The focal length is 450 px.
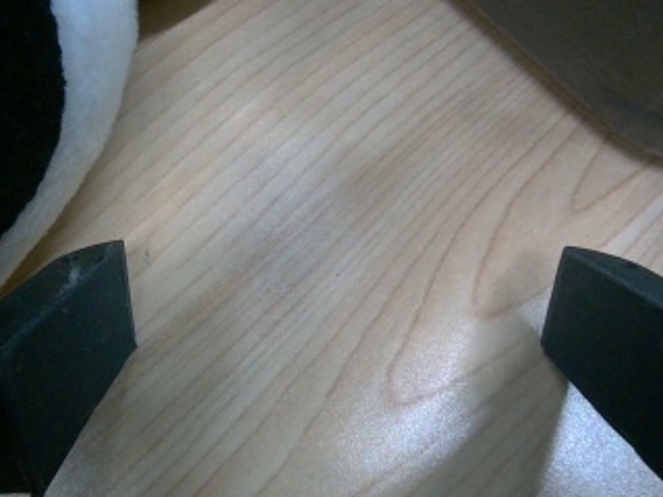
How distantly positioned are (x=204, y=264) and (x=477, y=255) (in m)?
0.064

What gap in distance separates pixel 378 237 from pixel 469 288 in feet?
0.078

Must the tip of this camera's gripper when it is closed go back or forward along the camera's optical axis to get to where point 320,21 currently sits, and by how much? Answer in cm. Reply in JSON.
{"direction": "forward", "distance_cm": 2.7}

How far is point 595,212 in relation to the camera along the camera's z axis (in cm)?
11.7

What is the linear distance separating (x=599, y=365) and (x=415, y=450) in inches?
1.43

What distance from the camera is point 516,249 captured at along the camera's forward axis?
0.111m

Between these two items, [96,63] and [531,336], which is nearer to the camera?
[96,63]

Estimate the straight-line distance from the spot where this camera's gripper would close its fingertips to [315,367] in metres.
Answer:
0.026

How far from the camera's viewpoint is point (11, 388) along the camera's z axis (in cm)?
5.2

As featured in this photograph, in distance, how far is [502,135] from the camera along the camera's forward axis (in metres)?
0.126

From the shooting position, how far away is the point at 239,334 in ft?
0.315

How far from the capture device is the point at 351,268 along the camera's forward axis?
0.345ft

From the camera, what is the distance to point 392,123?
0.409 ft

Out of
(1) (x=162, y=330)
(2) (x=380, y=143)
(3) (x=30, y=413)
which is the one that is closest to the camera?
(3) (x=30, y=413)

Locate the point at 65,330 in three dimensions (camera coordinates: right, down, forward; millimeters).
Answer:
(-39, 12, 63)

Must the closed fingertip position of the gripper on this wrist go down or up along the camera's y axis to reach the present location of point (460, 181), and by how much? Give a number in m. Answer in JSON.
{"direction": "up", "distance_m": 0.025}

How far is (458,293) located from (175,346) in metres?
0.064

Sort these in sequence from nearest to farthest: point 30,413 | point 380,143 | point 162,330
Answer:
1. point 30,413
2. point 162,330
3. point 380,143

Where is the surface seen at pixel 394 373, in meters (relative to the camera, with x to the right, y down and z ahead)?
(0.013, 0.026, 0.095)

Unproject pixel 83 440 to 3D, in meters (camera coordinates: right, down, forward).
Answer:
(-0.049, 0.038, 0.084)

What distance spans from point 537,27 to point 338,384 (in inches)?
4.68

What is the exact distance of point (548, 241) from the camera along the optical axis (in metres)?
0.112

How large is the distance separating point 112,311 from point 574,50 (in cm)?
13.7

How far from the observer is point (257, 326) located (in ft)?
0.320

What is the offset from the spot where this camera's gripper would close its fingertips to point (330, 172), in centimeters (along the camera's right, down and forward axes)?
(-0.1, -2.7, 0.2)

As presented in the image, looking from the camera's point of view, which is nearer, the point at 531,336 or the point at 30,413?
the point at 30,413

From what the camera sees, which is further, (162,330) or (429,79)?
(429,79)
